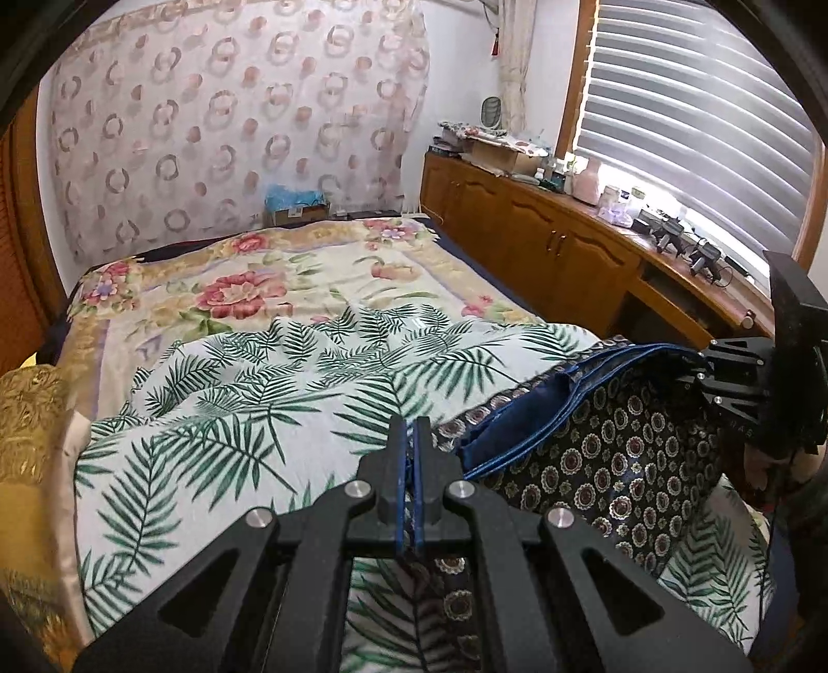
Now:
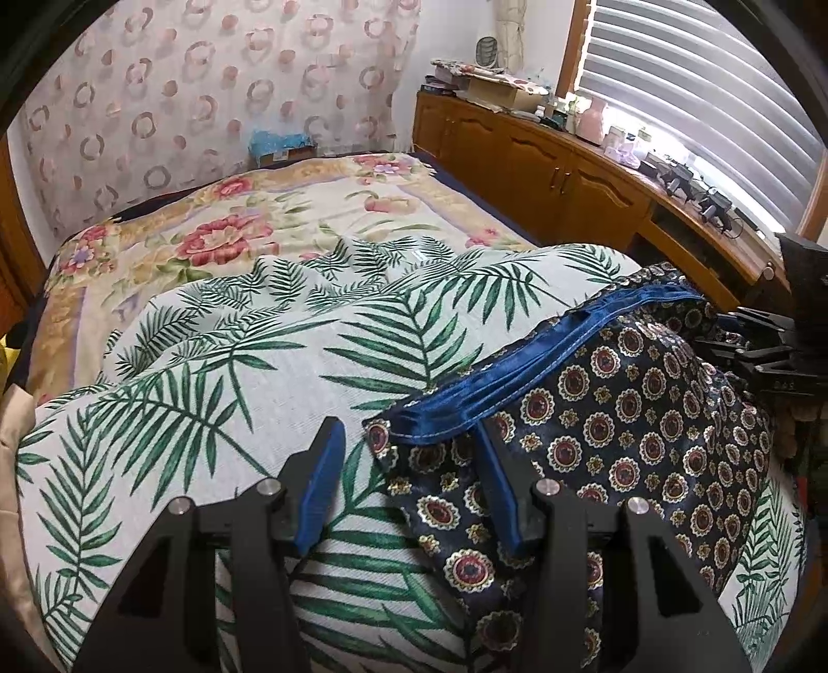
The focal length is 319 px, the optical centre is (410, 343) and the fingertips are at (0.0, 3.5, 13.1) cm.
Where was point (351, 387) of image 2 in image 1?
[351, 439]
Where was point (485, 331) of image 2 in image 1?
[446, 404]
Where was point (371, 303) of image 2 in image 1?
[367, 381]
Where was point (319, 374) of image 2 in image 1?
[330, 430]
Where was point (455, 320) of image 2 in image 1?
[425, 396]
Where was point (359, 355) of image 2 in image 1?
[357, 419]
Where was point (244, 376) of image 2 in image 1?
[279, 428]
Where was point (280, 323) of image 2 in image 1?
[296, 384]
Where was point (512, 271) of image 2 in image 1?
[476, 356]
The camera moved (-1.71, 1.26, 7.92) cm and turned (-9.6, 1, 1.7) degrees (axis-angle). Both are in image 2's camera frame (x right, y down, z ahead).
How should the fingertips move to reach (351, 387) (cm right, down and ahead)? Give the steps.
In image 1: (351, 439)
Lens distortion: small
With the camera's turn undone = (351, 439) rotated by (9.6, -1, -1.7) degrees = (349, 385)
Disparity in x = 349 - 351 = -2 px, too small to triangulate
Depth by eye ≈ 14.7 cm
Right of the camera = (x - centre x) * depth / focal length = (351 - 410) * 14.7 / 319 = -2.7 cm
Down from the camera = (y - centre y) * depth / focal length = (387 - 343) * 14.7 / 319 = 2.0 cm
Offset = (right, down, depth) - fingertips = (-2.7, 2.0, 14.7) - (0.0, 3.5, 13.1) = (-2.7, -1.5, 1.6) cm
If I closed now, would that point be between the fingertips? no
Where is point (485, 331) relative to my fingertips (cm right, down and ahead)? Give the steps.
In image 1: (446, 404)
Lens distortion: small
With the camera's turn undone = (446, 404) rotated by (9.6, -1, -1.7) degrees = (441, 349)
Disparity in x = 441 - 485 = -44 px
Pixels from centre = 441 - 410 = 31 px
Depth = (focal length * move right - pixels from centre * move ahead) / disparity = (319 * (-1.71) - 31 * 7.92) / (-44) = (-545.49 - 245.52) / (-44) = -791.01 / (-44) = 18.0 cm
Right of the camera = (x - centre x) * depth / focal length = (485 - 410) * 18.0 / 319 = 4.2 cm
Down from the camera = (y - centre y) * depth / focal length = (331 - 343) * 18.0 / 319 = -0.7 cm
Offset = (right, down, depth) - fingertips = (4.2, -0.7, 18.0) - (0.0, 3.5, 13.1) = (4.2, -4.2, 4.9) cm
If I closed now, would that point be between the fingertips? no
